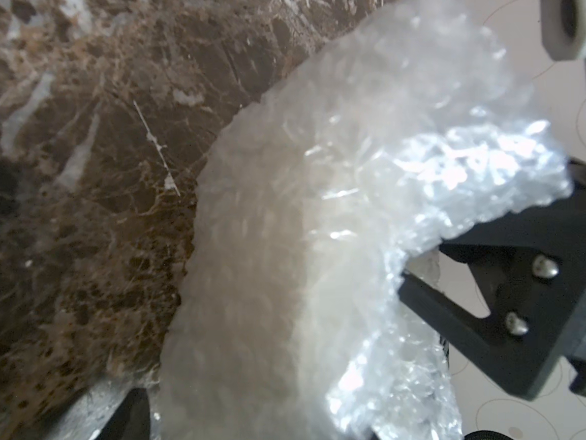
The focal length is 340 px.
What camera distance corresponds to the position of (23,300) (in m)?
0.08

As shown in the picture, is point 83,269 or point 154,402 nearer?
point 83,269

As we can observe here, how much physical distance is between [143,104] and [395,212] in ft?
0.28

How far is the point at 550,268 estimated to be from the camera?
0.12m

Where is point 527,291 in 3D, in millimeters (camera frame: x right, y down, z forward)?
(75, 22, 129)

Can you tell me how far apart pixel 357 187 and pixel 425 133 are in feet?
0.06

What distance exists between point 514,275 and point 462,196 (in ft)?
0.21

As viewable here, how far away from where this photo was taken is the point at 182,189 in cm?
12.4

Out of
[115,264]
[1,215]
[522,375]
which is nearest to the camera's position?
[1,215]

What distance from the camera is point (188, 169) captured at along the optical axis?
0.13 metres

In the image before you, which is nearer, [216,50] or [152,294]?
[152,294]

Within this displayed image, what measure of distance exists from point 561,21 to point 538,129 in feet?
0.29

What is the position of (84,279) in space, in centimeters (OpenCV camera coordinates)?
(-6.2, 1.6, 9.2)

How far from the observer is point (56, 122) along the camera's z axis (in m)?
0.08

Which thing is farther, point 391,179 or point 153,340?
point 153,340

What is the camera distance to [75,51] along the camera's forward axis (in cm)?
8.8

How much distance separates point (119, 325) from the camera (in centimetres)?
10.3

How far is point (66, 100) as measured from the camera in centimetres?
8.6

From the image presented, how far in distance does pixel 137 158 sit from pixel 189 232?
34mm

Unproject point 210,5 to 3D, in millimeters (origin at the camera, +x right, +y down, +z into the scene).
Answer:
(-34, -82, 135)

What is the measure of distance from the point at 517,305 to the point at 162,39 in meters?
0.15

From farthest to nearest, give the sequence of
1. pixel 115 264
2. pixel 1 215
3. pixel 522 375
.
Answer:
pixel 522 375, pixel 115 264, pixel 1 215

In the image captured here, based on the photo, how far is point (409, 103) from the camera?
79 mm
